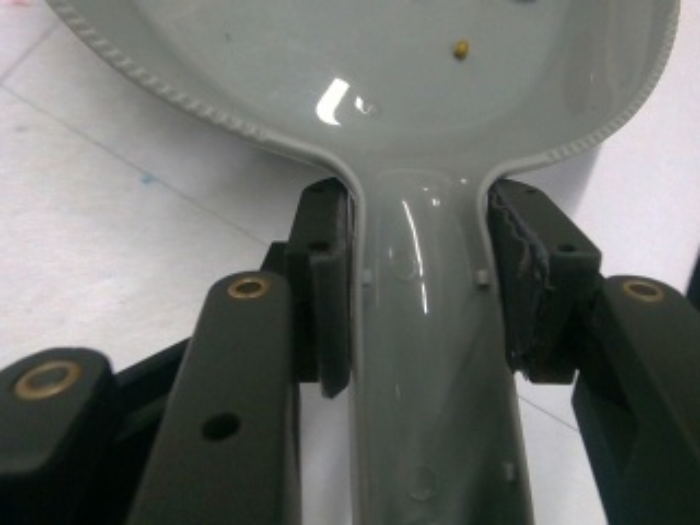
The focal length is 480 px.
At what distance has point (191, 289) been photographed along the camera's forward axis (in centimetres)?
12.3

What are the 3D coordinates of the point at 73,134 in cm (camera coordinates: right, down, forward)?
(-7.0, -3.3, 12.7)

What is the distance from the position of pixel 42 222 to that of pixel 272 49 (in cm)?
7.2

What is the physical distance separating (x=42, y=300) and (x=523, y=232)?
109mm

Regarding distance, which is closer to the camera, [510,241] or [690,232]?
[510,241]

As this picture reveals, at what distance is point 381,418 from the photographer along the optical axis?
84 millimetres

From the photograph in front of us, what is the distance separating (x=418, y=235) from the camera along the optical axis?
98mm

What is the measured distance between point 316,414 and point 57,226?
0.258 ft

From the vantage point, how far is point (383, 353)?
0.09 meters

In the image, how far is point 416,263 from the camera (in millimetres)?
96

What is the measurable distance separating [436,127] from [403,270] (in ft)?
0.19

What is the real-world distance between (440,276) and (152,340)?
72 millimetres

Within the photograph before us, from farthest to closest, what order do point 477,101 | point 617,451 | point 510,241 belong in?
point 477,101 > point 510,241 > point 617,451

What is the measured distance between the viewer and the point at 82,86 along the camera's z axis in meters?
0.13

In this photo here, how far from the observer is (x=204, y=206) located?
12.8 centimetres

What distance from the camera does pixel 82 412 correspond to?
0.06m

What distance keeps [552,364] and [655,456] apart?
28mm

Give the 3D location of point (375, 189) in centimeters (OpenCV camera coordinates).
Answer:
(0.6, -1.6, 10.4)

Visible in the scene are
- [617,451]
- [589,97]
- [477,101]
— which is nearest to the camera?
[617,451]

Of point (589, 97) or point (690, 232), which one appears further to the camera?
point (690, 232)

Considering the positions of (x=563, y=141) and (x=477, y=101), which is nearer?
(x=563, y=141)

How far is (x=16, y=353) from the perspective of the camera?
0.11m

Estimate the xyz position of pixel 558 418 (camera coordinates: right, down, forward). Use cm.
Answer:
(6.0, 4.5, 13.2)
